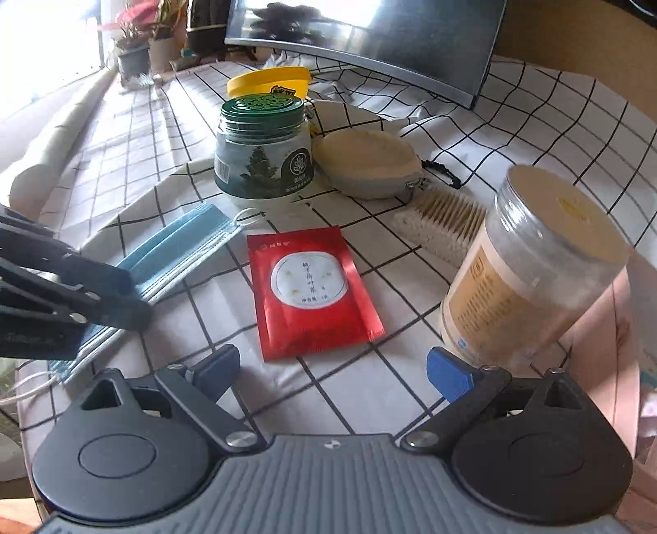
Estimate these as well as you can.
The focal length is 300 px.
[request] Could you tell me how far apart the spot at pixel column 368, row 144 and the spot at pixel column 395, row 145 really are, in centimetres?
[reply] 2.5 cm
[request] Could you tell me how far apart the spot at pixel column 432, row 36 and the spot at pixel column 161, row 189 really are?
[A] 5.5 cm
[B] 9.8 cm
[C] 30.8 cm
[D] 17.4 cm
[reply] C
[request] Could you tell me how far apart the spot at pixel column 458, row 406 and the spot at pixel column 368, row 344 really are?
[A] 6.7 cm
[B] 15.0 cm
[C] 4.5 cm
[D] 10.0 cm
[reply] D
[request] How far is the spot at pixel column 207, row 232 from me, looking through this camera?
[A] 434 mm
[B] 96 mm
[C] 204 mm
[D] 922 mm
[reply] C
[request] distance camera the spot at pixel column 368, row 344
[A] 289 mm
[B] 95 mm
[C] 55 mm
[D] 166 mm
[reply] D
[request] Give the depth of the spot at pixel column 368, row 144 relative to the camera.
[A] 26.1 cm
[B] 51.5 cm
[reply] A
